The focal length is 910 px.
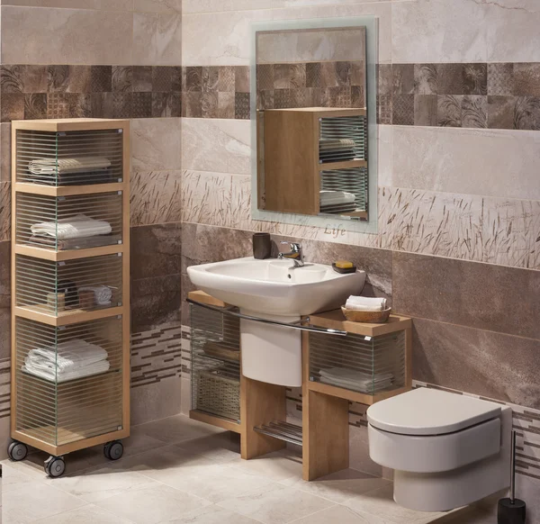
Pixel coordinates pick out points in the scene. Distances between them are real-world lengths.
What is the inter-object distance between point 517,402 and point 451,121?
117 cm

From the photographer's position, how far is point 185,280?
5.05 meters

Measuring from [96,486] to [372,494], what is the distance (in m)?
1.24

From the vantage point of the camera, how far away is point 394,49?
389cm

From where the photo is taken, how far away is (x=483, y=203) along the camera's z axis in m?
3.66

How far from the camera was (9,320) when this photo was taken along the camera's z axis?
4.33 meters

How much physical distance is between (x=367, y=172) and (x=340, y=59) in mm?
519

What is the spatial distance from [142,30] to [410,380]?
2.27 meters

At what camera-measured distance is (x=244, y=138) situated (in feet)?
15.2

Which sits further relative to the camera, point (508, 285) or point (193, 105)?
point (193, 105)

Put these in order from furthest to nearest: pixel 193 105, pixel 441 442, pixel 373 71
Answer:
1. pixel 193 105
2. pixel 373 71
3. pixel 441 442

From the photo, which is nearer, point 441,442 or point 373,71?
point 441,442

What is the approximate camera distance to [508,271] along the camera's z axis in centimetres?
360

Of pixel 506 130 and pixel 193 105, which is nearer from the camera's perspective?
pixel 506 130

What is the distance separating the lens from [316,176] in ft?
13.9

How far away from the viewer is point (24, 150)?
423 centimetres

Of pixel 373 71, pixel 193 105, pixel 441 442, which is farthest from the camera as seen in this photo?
pixel 193 105

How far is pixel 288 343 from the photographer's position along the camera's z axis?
4051mm

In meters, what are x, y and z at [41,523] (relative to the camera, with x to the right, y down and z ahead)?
(-0.93, 1.06, 3.69)

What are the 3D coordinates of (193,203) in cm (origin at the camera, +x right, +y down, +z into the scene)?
(-42, -32, 495)

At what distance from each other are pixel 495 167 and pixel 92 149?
184cm

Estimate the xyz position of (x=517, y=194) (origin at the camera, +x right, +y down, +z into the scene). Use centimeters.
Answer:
(96, -26, 353)

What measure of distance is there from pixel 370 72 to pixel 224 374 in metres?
1.61
